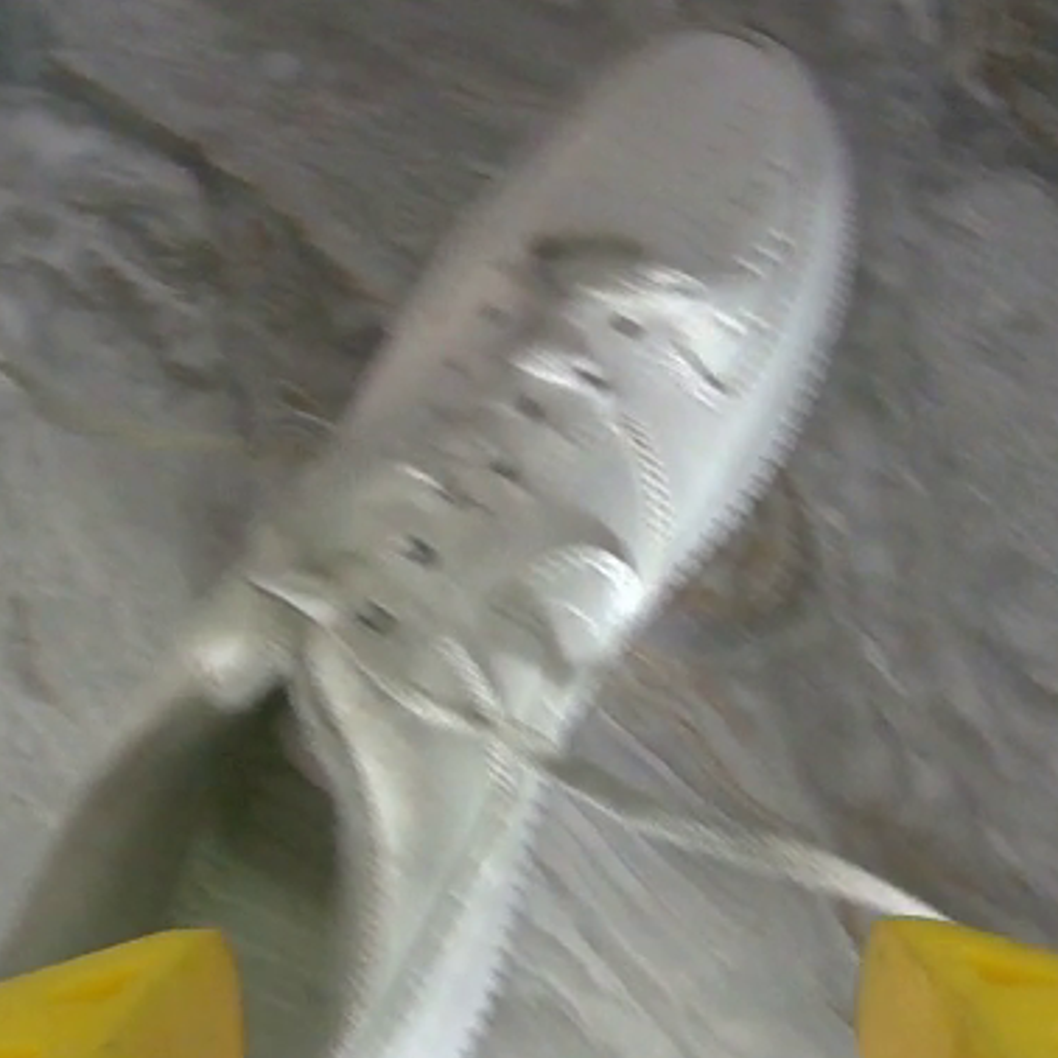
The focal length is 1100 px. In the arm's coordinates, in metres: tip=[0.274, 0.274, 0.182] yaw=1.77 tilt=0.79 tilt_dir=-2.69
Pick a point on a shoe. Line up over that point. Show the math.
Shoe: at (594, 379)
Spot straight below the gripper: (726, 943)
Offset right in the picture: about -0.010 m
Offset up in the picture: about 0.102 m
Picture right, in the arm's axes = (cos(yaw), sin(yaw)) = (cos(1.77), sin(1.77)) = (-0.198, 0.980)
Picture up, in the arm's axes = (-sin(yaw), cos(yaw)) = (-0.980, -0.198)
Move = offset right * picture right + offset up * picture up = -0.010 * (-0.198, 0.980) + 0.102 * (-0.980, -0.198) = (-0.098, -0.030) m
New position = tip + move = (0.274, 0.274) + (-0.098, -0.030) = (0.176, 0.244) m
Distance to move = sqrt((-0.098)^2 + (-0.030)^2) = 0.102 m
Lined up before the move (within 0.02 m)? 0.102 >= 0.02, so no
